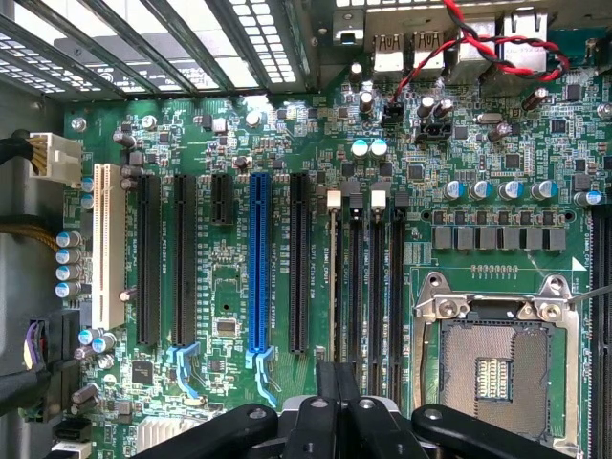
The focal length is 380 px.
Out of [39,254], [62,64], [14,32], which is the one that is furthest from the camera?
[39,254]

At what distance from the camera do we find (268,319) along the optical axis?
0.644 ft

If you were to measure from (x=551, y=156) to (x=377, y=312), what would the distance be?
0.372ft

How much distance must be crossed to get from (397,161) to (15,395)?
0.195m

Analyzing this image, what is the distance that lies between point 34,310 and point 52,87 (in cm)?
11.7

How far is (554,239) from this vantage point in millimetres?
175

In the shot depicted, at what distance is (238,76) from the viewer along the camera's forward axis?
18.0 cm

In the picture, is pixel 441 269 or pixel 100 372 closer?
pixel 441 269

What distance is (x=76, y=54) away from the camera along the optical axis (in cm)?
16.3

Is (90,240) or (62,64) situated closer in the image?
(62,64)

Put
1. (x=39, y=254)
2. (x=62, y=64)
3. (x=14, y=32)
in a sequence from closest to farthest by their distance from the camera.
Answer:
(x=14, y=32) < (x=62, y=64) < (x=39, y=254)

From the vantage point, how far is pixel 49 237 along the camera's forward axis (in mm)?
203

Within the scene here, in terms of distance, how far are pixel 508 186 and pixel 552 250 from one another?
36mm

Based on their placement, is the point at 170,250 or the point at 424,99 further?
the point at 170,250

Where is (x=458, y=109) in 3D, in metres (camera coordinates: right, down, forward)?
(0.076, -0.062, 0.186)

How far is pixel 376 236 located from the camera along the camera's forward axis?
0.189 meters

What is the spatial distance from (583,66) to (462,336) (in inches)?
5.58

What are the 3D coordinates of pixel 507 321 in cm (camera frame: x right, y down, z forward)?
(9.8, 4.3, 18.1)

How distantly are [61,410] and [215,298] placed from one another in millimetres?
100

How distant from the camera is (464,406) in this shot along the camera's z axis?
0.183 meters

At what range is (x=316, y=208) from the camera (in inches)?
7.64

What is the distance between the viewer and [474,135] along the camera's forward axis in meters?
0.185

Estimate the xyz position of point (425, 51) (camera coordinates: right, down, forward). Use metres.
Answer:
(0.055, -0.085, 0.173)
